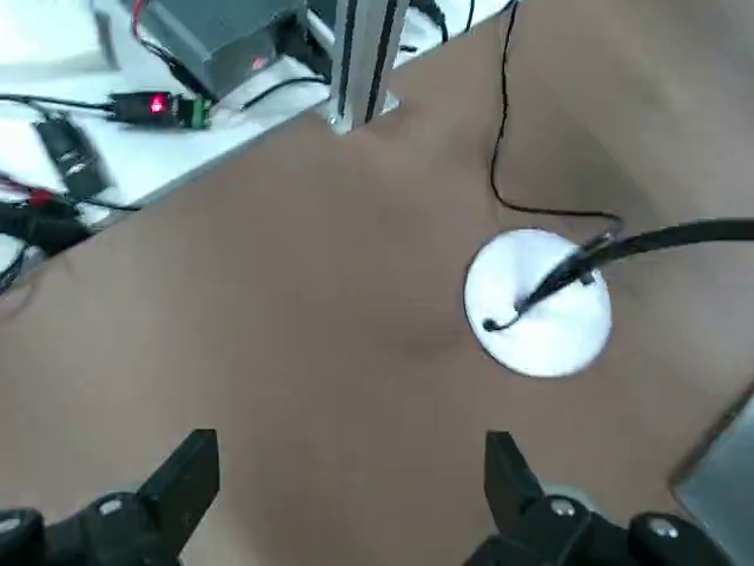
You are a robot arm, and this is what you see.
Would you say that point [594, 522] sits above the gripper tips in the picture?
No.
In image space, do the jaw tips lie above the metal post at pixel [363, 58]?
No.
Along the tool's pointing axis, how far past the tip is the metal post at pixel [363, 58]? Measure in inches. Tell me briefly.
Approximately 9.2in.
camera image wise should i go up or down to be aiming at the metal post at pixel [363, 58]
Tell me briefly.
Up.
